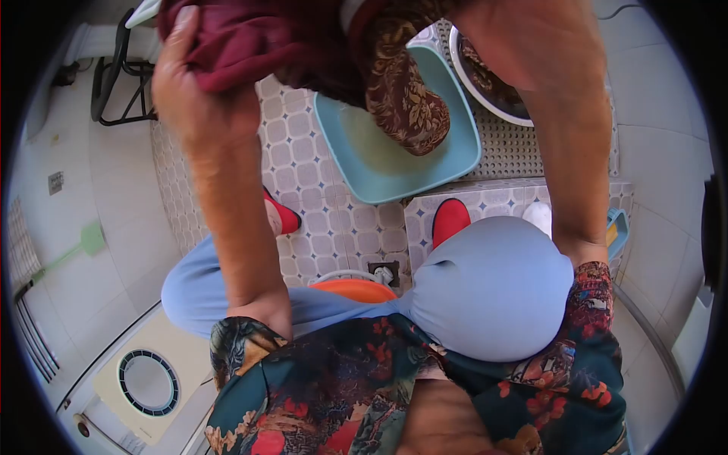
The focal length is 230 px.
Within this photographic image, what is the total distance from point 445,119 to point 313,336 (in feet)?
1.477

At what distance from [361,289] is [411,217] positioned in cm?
20.4

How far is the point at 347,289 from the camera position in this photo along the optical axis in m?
0.533

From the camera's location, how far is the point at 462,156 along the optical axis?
47.1cm

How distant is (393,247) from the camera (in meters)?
0.688

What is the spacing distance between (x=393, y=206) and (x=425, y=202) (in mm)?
151

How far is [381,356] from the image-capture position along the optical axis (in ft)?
0.759

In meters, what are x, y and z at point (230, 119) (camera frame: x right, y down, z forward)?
(-0.084, -0.071, 0.117)

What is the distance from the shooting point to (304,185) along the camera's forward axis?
0.666 metres

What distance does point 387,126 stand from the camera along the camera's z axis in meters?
0.219

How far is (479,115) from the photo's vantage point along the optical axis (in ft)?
1.635

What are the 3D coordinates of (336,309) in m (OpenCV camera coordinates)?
(-0.052, 0.145, 0.425)

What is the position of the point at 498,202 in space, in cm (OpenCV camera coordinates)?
(31.0, -7.0, 47.3)

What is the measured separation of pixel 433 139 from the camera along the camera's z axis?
0.433 metres

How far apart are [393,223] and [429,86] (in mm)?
390

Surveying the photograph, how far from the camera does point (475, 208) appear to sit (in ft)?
1.613
